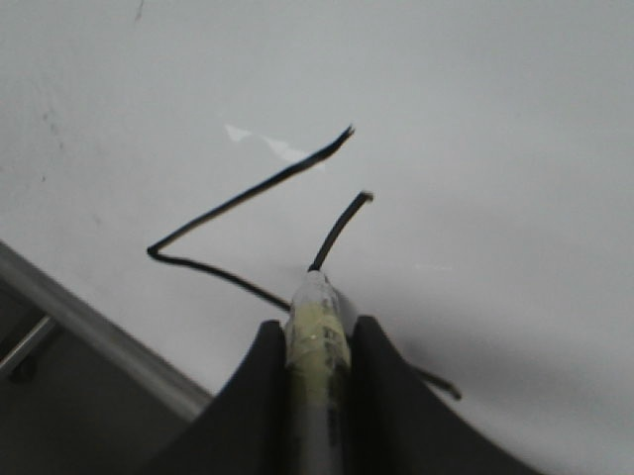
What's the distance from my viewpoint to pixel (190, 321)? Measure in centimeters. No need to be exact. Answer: It's 21 centimeters away.
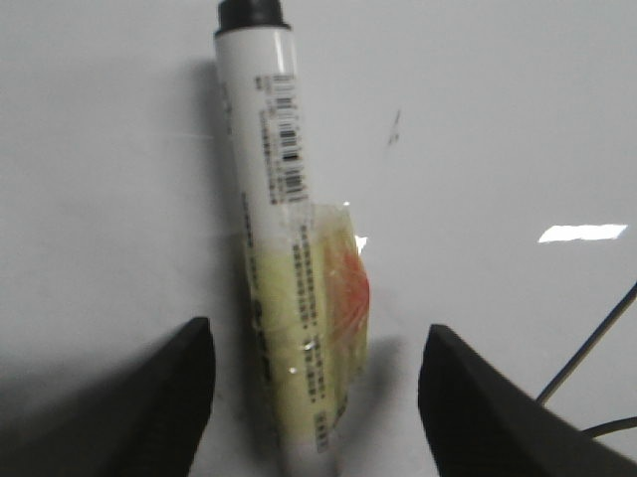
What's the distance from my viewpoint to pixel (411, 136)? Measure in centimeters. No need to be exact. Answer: It's 13 centimeters away.
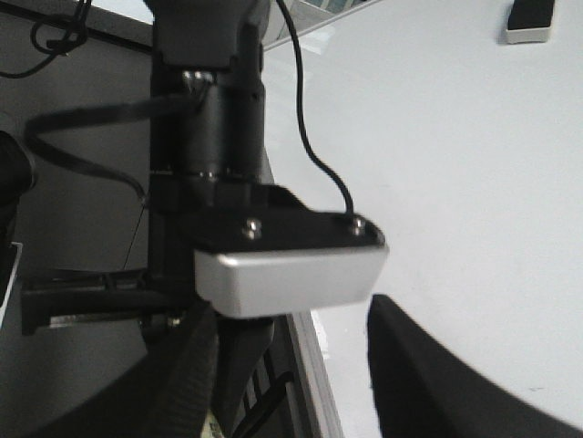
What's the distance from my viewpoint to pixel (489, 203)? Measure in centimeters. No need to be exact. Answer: It's 46 centimeters away.
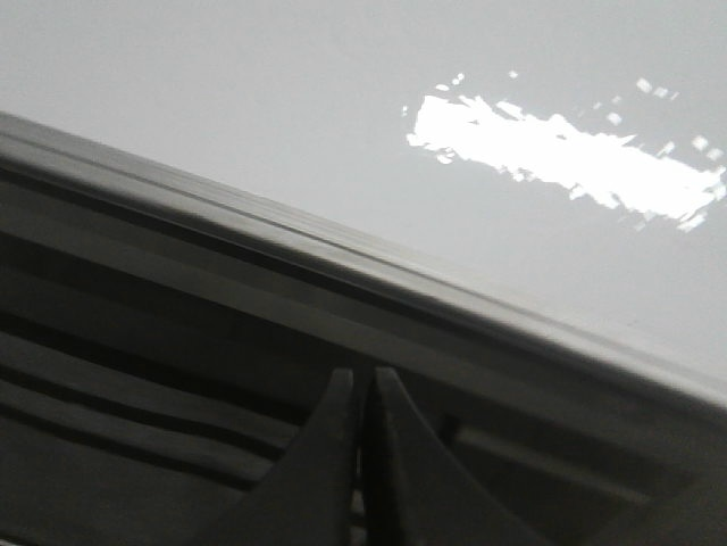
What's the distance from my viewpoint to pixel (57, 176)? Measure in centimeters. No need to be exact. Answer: It's 23 centimeters away.
